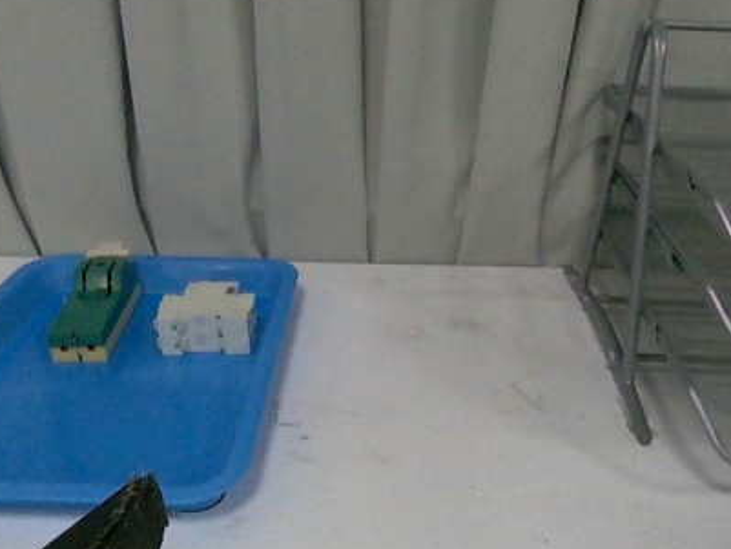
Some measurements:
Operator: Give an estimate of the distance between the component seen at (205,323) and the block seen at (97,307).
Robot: Around 10.1 cm
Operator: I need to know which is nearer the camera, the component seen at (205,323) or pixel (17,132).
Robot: The component seen at (205,323)
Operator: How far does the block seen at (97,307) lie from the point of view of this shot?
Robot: Around 61.5 cm
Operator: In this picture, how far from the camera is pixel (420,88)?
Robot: Around 65.8 cm
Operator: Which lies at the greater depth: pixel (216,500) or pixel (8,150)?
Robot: Pixel (8,150)
